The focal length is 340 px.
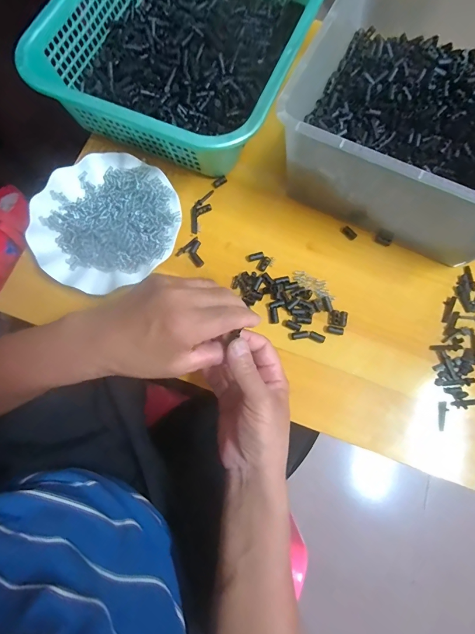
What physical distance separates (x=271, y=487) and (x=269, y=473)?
0.46 inches

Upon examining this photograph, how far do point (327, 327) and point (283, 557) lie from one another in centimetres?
23.7

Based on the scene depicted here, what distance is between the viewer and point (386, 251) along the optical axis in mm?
446

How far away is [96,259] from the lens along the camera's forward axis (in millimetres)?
420

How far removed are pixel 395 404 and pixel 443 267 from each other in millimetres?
187

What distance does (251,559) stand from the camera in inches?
11.66

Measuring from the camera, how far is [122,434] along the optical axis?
1.482 ft

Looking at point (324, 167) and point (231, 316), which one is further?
point (324, 167)

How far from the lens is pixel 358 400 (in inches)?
15.89

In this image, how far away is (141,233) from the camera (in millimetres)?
420

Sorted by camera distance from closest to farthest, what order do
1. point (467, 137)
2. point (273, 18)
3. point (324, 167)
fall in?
point (324, 167), point (467, 137), point (273, 18)

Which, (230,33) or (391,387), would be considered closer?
(391,387)

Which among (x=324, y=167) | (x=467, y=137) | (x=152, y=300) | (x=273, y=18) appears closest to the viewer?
(x=152, y=300)

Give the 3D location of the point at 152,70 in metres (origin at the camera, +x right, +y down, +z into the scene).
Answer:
(-0.110, -0.317, 0.443)

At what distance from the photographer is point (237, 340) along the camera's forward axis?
0.308m

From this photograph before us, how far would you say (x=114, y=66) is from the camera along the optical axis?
44.8 centimetres

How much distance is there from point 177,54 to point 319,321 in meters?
0.396

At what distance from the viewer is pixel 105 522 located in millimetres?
345

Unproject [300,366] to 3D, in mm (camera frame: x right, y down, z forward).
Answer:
(74, 58, 407)

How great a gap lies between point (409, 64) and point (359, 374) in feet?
1.304

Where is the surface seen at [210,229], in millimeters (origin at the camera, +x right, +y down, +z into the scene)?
(-35, -115, 450)

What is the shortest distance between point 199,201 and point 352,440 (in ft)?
1.157

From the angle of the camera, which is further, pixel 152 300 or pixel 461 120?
pixel 461 120
